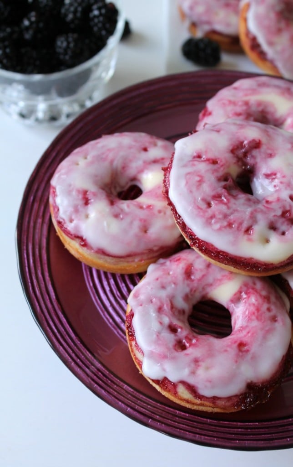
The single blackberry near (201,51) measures 2cm across.
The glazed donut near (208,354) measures 8cm across.
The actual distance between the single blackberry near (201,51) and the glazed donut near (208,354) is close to 23cm.
